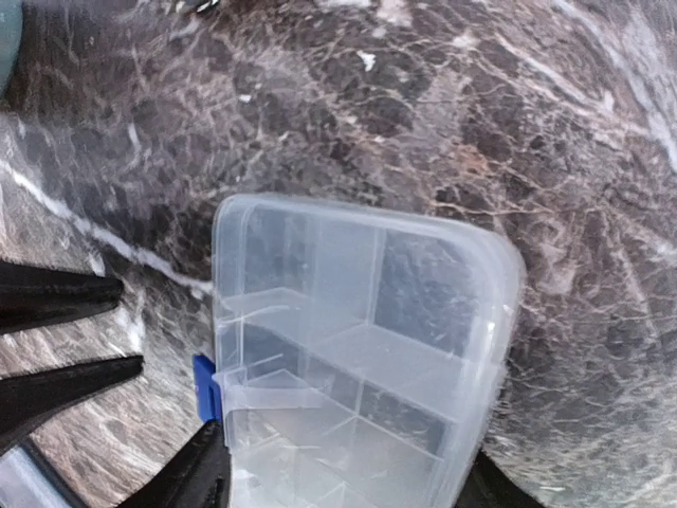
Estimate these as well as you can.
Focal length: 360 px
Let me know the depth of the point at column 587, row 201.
7.3 cm

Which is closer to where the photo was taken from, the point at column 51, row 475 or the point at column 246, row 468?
The point at column 246, row 468

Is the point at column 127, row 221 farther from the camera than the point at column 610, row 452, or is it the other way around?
The point at column 127, row 221

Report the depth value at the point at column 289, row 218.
9.6 cm

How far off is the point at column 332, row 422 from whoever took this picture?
10.2 cm

